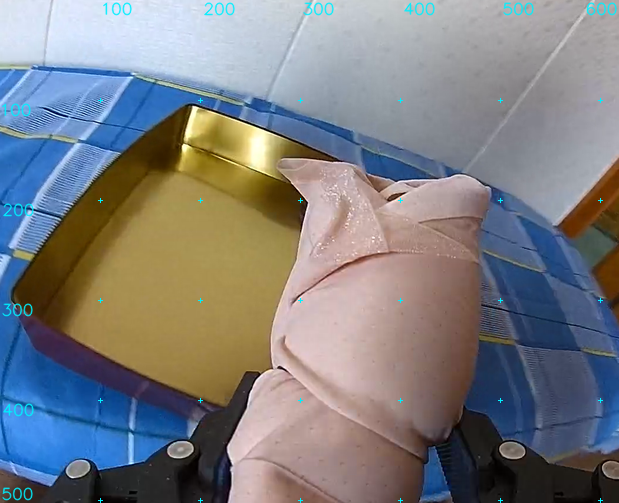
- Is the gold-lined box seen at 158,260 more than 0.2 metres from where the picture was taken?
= yes
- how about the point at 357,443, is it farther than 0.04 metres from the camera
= yes
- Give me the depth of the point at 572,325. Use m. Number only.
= 0.458
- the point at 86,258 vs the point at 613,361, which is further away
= point at 613,361
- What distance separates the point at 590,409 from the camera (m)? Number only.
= 0.350
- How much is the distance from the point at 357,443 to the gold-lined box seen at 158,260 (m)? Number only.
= 0.239
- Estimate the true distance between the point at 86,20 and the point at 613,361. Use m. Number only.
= 1.017
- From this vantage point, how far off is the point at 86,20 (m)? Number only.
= 0.374
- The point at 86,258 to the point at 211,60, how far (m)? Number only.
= 0.357
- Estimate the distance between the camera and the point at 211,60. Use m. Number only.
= 0.464
